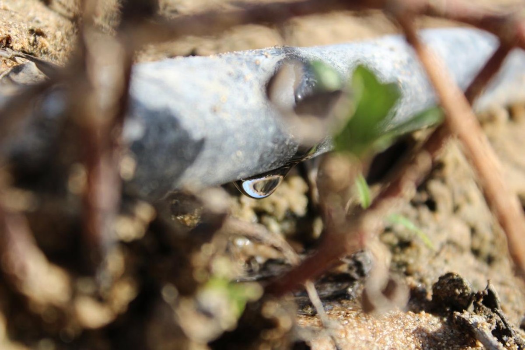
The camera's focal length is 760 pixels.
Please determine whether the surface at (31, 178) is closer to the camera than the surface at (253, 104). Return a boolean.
True

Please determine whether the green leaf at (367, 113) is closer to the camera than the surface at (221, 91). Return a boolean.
True

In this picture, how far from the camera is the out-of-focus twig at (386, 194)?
About 9.9 cm from the camera.

